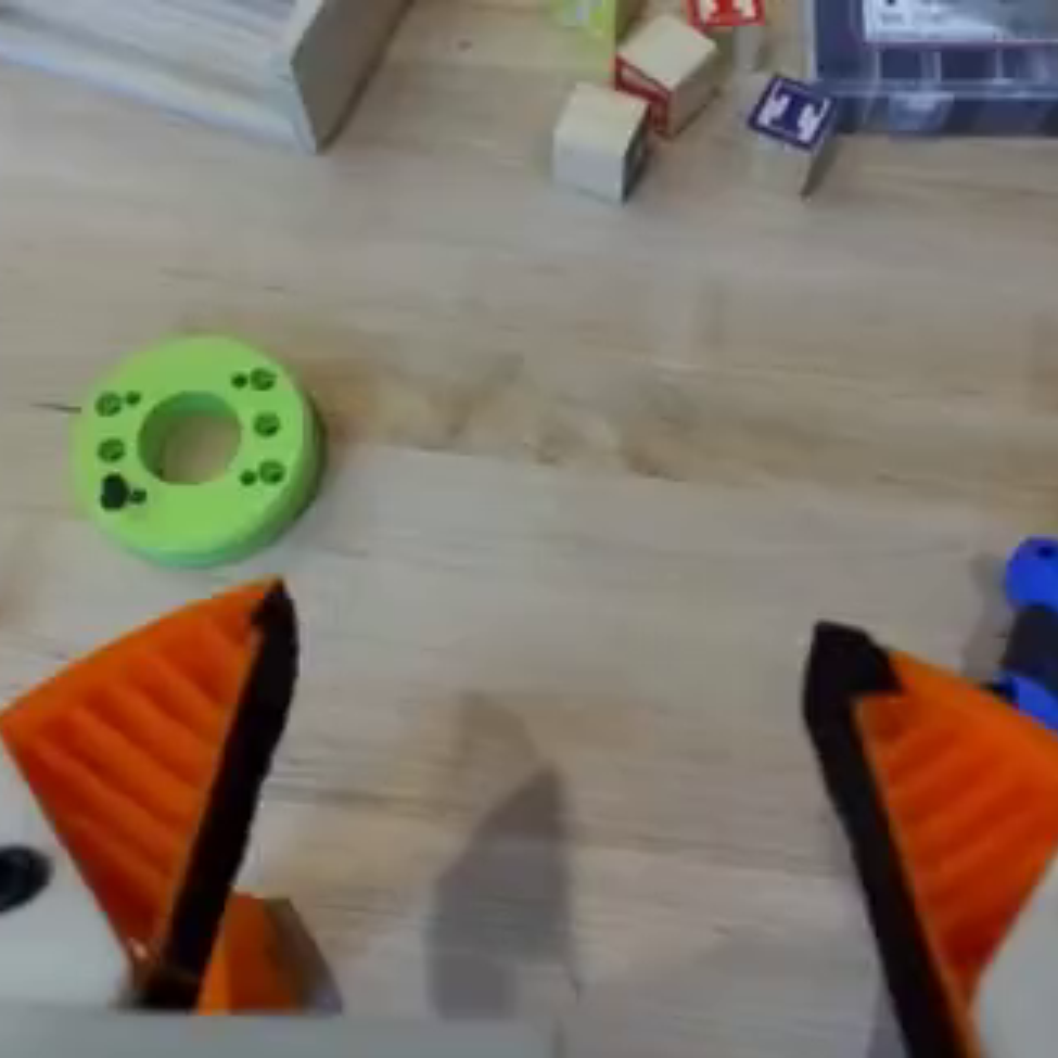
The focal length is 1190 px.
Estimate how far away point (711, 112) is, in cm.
50.0
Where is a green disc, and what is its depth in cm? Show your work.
Pixel: (203, 522)
Edge pixels: (113, 535), (279, 369)
Span in pixels = √((279 - 113)² + (535 - 369)²) = 235 px
Actual span ≈ 8.6 cm
Distance = focal length · actual span / span in pixels = 1190 · 8.6 / 235 = 43.5 cm
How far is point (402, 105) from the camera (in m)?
0.505
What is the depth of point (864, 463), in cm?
44.5
